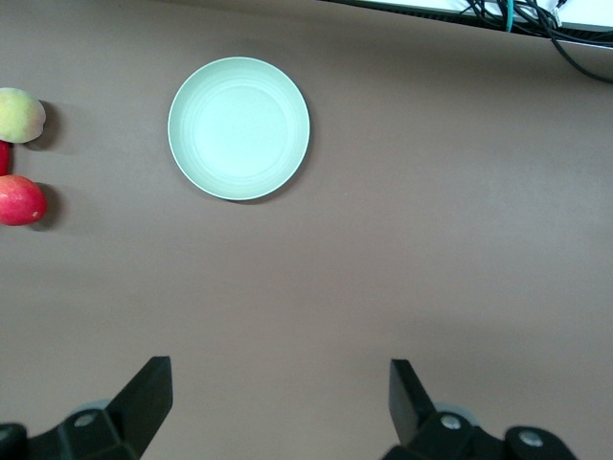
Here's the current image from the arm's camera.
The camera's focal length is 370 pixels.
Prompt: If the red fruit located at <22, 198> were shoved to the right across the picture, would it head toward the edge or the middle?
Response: the middle

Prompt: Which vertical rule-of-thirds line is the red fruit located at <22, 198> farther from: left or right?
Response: right

